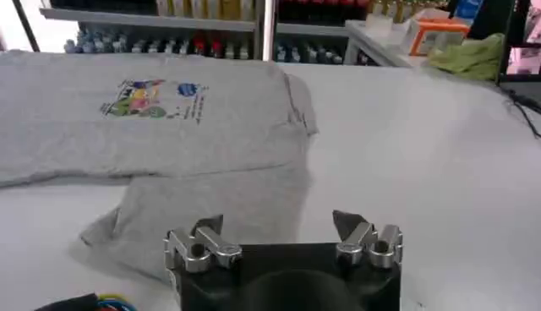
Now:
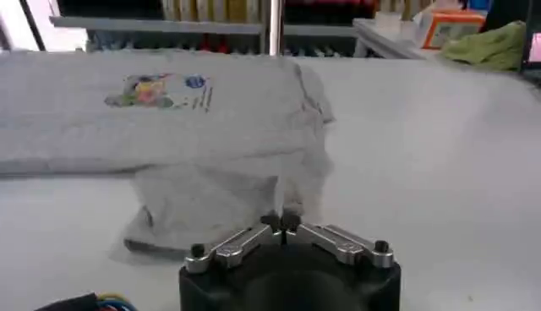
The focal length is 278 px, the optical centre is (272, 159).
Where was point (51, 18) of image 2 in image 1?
[42, 10]
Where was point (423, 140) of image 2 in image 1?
[399, 154]
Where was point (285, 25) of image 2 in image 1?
[278, 23]
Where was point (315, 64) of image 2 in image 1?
[304, 72]
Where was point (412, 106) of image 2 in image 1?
[392, 118]
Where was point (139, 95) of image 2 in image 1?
[133, 103]
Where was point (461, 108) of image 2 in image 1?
[439, 121]
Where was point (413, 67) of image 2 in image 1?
[399, 76]
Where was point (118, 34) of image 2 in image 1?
[111, 26]
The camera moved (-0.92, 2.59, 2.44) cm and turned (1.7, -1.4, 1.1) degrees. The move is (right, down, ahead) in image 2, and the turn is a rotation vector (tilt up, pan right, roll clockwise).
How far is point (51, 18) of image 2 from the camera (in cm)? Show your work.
Match in image 1: (42, 10)
Lens distortion: small
Without the rotation = (42, 10) rotated by (-1.7, 1.4, -1.1) degrees = (54, 27)
Parallax in y = 27 - 18 = 9 px, too small to triangulate
Depth by eye: about 113.2 cm
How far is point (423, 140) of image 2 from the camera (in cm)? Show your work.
Match in image 1: (399, 154)
Lens distortion: small
Without the rotation = (399, 154) rotated by (-1.7, 1.4, -1.1) degrees = (407, 160)
Parallax in y = 160 - 140 = 20 px
Pixels from centre = 160 - 159 = 1 px
Depth = (focal length * move down - pixels from centre * move ahead) / parallax = (278 * 2.59 - 1 * 2.44) / 20 = (720.02 - 2.44) / 20 = 717.58 / 20 = 35.9 cm
